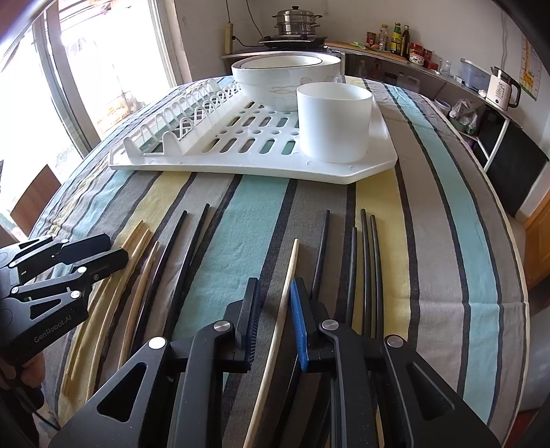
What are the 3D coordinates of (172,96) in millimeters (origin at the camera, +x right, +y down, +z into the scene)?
(-273, -345, 445)

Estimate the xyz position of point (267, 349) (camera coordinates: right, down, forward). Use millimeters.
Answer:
(-4, 70, 105)

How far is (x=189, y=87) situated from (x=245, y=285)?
57.6 cm

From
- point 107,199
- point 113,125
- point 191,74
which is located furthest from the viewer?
point 113,125

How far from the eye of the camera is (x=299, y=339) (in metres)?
0.077

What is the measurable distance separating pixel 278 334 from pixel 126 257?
0.132 m

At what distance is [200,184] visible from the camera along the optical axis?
0.194m

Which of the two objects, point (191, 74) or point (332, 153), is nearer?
point (332, 153)

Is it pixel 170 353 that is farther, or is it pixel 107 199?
pixel 107 199

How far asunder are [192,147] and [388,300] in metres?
0.244

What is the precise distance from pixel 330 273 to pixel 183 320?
100 millimetres

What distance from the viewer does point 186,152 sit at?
218mm

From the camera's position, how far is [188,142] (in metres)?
0.220

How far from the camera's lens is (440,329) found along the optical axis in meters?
0.097

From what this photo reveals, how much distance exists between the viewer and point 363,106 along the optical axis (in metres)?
0.137

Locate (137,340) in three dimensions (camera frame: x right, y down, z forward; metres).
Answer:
(-0.094, 0.079, 0.106)

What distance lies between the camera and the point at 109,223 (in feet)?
0.579

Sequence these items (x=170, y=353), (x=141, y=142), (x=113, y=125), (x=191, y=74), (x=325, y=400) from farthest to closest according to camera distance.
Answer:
(x=113, y=125) → (x=191, y=74) → (x=141, y=142) → (x=325, y=400) → (x=170, y=353)

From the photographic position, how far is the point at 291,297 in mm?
112

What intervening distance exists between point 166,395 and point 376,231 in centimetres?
15.7

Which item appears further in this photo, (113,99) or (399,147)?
(113,99)

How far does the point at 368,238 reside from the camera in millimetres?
144

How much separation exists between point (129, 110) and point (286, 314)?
405.3cm
